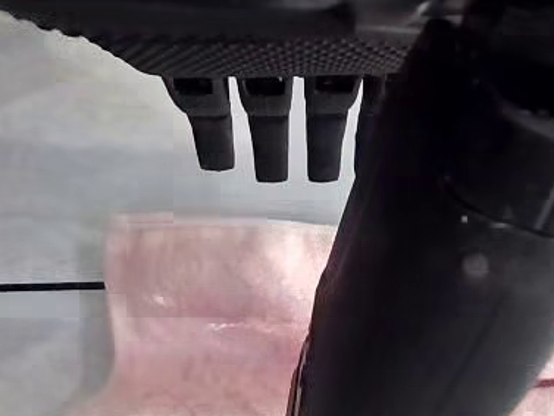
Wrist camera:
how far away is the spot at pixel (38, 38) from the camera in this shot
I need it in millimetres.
About 382 millimetres.
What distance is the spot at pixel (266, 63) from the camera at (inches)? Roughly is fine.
The depth is 3 inches.
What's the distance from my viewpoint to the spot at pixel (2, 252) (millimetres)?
369 millimetres, roughly.
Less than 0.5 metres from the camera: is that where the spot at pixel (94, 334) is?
Yes.
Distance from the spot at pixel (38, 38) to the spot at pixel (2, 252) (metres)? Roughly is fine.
I get 0.17 metres.
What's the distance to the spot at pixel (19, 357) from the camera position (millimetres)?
The depth is 360 millimetres.
